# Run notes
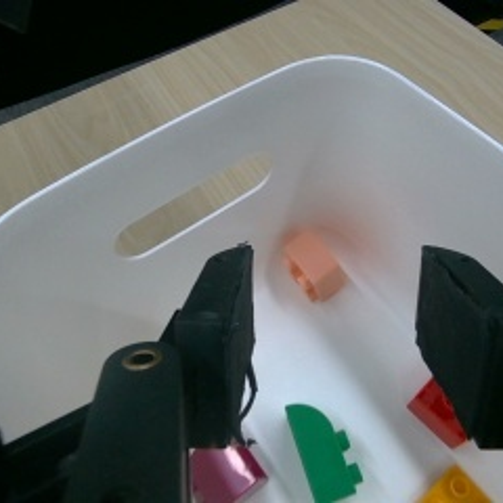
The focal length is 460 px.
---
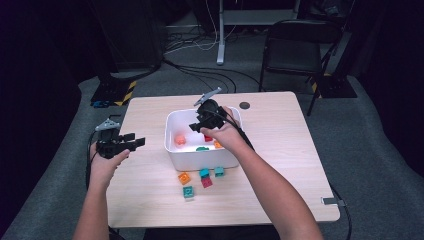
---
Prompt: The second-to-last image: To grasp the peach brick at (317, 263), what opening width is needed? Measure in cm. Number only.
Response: 2.6

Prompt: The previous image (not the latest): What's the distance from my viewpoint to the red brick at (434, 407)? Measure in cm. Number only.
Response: 23.1

